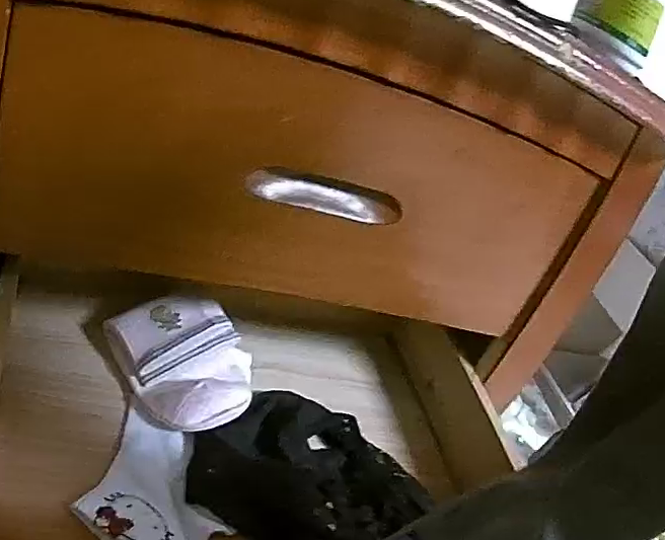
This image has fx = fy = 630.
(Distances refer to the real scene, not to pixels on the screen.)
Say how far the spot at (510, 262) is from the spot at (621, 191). 9.9 centimetres.
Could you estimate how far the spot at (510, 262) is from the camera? 42.6 centimetres.
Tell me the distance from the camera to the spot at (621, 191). 40.6 centimetres.
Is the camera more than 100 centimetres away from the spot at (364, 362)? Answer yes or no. No.
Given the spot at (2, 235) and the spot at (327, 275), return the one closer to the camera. The spot at (2, 235).
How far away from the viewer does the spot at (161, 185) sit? 32.0 centimetres.
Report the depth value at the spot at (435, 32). 30.8 centimetres.
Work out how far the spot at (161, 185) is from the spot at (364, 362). 27.7 centimetres.
